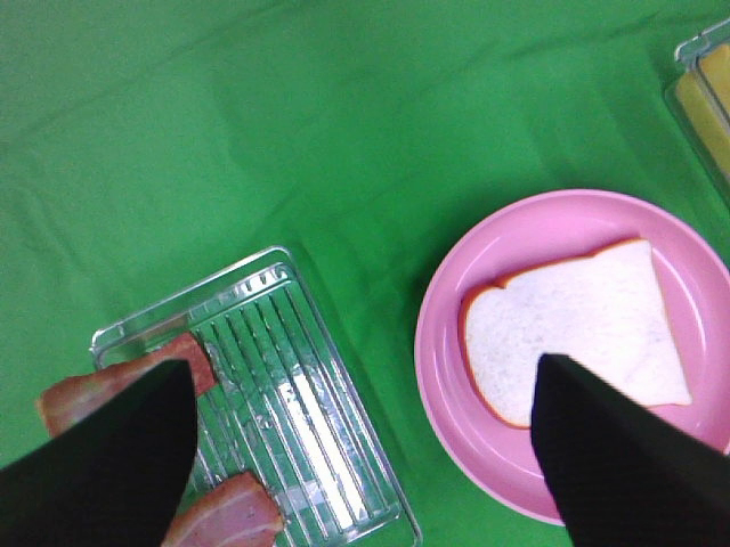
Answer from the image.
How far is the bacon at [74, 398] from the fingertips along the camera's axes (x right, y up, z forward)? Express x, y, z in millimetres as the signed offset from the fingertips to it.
(-157, -50, 189)
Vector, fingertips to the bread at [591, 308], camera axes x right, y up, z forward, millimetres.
(145, -6, 239)
